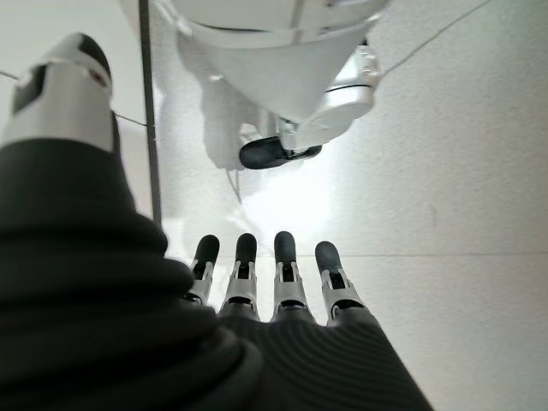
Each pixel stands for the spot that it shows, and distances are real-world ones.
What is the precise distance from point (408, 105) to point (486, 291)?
531 mm

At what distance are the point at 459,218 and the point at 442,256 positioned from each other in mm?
108

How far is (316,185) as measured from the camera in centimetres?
69.5

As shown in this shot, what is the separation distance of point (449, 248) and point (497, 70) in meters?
0.464

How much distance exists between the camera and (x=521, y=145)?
70.2cm

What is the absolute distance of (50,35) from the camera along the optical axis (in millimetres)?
312

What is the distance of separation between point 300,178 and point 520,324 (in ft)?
2.302

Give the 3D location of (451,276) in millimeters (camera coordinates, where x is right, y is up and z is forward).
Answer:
(518, -226, 732)

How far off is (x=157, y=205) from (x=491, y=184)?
836 millimetres

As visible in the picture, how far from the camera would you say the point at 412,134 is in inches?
27.73

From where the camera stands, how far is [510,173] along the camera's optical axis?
70.8cm

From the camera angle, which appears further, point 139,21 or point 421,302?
point 421,302

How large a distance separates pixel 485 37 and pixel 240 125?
0.651 meters

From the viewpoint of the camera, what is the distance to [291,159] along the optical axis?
634 millimetres

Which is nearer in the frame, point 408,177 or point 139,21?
point 139,21

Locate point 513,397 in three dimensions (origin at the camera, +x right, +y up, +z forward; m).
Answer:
(0.702, -0.562, 0.746)

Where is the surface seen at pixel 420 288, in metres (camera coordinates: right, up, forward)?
(0.438, -0.257, 0.732)

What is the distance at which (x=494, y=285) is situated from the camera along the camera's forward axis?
730 millimetres

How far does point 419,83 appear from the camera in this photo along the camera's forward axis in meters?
0.697

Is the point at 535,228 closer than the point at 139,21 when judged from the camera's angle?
No

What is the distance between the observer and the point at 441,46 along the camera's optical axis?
27.20 inches
